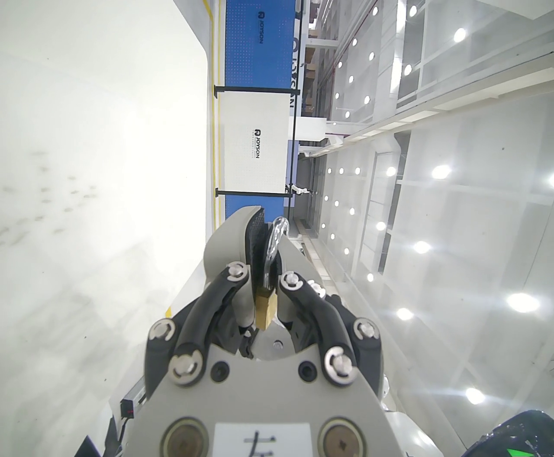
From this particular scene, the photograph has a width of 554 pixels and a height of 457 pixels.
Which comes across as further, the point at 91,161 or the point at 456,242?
the point at 456,242

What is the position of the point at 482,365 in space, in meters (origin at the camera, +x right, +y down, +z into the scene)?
(5.352, 3.443, 4.606)

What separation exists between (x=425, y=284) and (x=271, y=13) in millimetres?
7823

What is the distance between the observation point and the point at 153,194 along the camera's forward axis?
345 millimetres

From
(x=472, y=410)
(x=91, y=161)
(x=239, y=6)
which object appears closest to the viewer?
(x=91, y=161)

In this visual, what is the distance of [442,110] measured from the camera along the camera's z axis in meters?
5.394

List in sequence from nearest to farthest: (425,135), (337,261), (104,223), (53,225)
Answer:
1. (53,225)
2. (104,223)
3. (425,135)
4. (337,261)

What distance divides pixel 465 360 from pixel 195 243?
7843mm

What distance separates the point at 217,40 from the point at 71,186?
3.547m

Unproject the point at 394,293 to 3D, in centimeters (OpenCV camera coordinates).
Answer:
(472.3, 244.4, 764.3)

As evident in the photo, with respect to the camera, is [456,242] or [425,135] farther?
[425,135]

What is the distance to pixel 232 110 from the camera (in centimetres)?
293.4

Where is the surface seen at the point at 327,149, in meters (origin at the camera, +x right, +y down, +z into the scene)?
(3.024, -4.106, 10.614)

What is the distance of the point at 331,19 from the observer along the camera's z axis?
9451 millimetres

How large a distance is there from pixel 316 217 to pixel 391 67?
7464mm

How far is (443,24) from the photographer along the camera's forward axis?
15.886 ft

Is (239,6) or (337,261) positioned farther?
(337,261)

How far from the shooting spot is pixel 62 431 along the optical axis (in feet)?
0.615

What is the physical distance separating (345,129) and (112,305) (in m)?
11.203

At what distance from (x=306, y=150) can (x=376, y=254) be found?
20.722 ft

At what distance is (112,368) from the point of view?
0.277m

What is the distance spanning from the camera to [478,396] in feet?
14.978

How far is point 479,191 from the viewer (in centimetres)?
490.1
